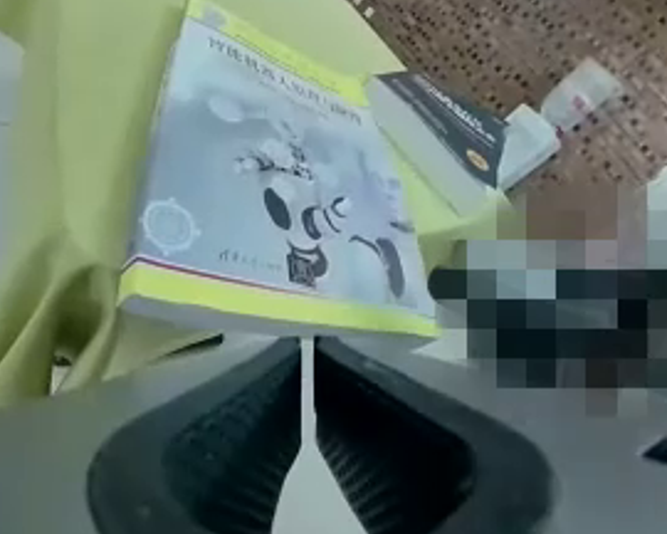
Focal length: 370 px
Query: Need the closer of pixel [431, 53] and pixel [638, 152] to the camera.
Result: pixel [638, 152]
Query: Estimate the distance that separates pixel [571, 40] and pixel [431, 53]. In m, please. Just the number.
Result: 1.20
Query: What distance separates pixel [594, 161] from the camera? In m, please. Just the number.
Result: 2.30
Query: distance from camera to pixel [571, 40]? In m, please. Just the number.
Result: 2.22
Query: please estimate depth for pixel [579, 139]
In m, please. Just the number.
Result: 2.34
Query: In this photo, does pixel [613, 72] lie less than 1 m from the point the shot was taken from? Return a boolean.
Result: False
